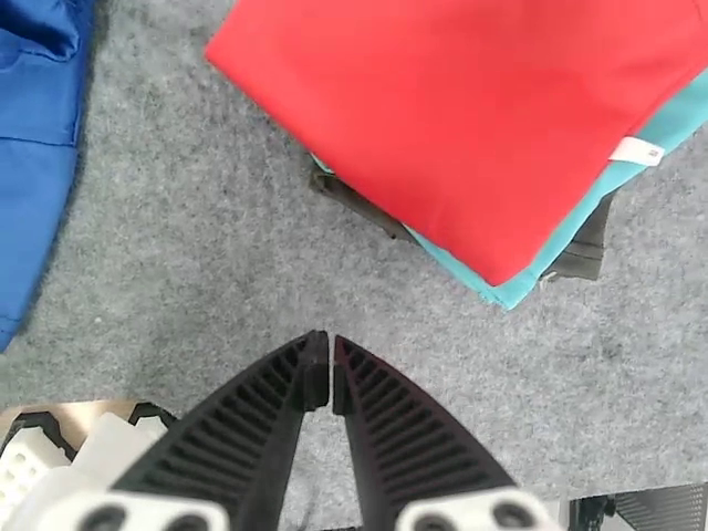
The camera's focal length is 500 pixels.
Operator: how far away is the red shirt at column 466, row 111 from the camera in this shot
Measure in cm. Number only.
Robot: 18.4
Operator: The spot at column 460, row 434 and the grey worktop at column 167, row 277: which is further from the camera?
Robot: grey worktop at column 167, row 277
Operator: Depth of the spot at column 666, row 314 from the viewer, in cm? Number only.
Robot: 29.9
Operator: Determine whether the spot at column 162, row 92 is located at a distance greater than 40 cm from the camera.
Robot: nope
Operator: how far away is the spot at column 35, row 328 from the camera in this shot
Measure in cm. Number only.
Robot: 23.7
